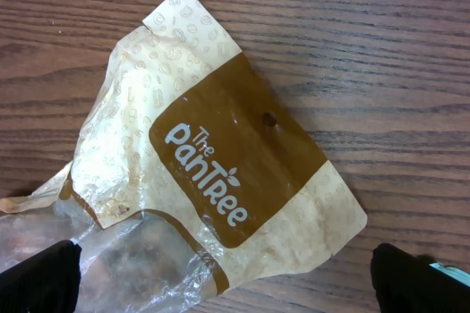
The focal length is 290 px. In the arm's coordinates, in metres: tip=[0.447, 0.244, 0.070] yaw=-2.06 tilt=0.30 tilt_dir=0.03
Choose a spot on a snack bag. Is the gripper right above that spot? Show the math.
Snack bag: pixel (202, 202)
Going straight down, the gripper lands at: (247, 209)
Error right in the image ≈ -0.020 m
Error up in the image ≈ 0.004 m
Image right, in the arm's axes = (cos(yaw), sin(yaw)) = (cos(-2.06), sin(-2.06)) = (-0.470, -0.883)
Image up, in the arm's axes = (-sin(yaw), cos(yaw)) = (0.883, -0.470)
Move = error right × image right + error up × image up = -0.020 × (-0.470, -0.883) + 0.004 × (0.883, -0.470) = (0.013, 0.016) m
New position = tip + move = (0.447, 0.244) + (0.013, 0.016) = (0.460, 0.260) m
Distance to move = √(0.013² + 0.016²) = 0.021 m
Lined up (within 0.02 m)? 0.021 ≥ 0.02, so no
